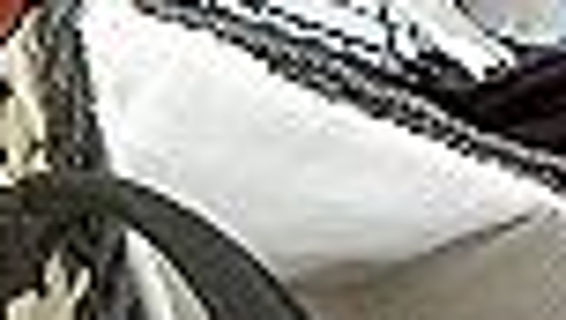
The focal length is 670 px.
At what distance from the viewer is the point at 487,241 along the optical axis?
1.510 feet

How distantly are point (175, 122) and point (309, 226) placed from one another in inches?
5.42

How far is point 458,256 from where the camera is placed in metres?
0.465

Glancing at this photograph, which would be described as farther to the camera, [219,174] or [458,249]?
[458,249]

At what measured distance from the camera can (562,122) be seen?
1.542m

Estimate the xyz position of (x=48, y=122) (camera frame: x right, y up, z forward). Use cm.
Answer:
(-6.9, 1.1, 18.9)

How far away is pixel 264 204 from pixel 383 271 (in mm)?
149

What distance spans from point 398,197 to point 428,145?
0.141ft

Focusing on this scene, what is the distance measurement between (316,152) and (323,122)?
0.022 meters

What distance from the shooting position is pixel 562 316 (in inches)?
17.07

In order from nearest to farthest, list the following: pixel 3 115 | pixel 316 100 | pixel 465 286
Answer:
pixel 3 115 → pixel 316 100 → pixel 465 286

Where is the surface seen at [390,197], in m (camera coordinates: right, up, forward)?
(0.059, -0.022, 0.394)

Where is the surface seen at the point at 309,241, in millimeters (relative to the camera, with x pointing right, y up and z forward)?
(15, -50, 413)

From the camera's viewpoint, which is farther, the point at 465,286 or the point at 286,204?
the point at 465,286

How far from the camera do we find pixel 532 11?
59.6 cm

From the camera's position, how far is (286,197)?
36.4 centimetres

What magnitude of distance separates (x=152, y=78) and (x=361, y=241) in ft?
0.715

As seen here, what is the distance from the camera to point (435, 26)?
0.654 meters

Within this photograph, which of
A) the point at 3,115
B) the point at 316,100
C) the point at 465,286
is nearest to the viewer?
the point at 3,115

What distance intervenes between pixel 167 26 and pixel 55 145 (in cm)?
7.0

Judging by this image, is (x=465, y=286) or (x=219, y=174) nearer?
(x=219, y=174)

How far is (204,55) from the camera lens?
258mm

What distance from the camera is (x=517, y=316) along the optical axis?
1.453ft
